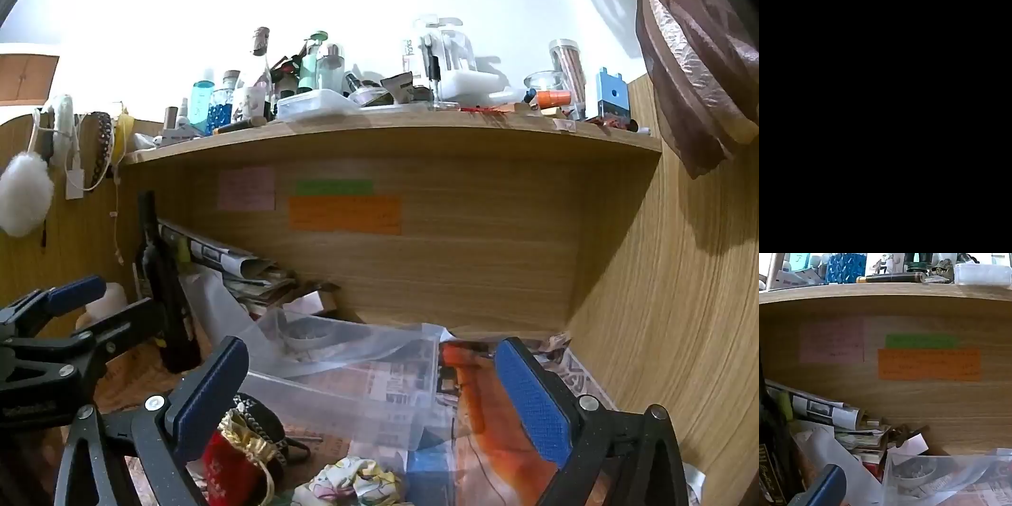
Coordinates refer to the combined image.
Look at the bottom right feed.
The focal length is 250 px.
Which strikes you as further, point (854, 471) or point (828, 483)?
point (854, 471)

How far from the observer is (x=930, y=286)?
0.26 meters

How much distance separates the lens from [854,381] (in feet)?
1.67

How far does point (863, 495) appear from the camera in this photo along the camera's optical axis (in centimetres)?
38.0

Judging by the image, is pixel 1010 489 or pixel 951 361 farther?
pixel 951 361

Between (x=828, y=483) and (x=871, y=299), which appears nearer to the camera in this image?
(x=828, y=483)

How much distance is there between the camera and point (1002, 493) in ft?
1.24

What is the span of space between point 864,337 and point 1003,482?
40.3 cm

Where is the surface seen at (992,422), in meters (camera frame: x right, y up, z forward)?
(0.228, -0.094, 0.485)

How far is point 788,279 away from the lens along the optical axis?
30.3 cm

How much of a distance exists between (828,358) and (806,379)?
6.6 cm

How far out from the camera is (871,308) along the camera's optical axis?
388 mm

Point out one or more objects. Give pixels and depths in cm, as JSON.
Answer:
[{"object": "shelf", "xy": [932, 293], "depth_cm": 25.8}, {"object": "dark wine bottle", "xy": [761, 435], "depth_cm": 29.4}]

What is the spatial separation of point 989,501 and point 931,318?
36.3 centimetres

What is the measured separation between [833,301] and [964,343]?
28.1cm

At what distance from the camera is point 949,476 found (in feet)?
1.37

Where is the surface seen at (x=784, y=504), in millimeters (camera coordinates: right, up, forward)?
(-158, -172, 302)

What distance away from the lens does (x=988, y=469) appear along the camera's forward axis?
1.341 ft
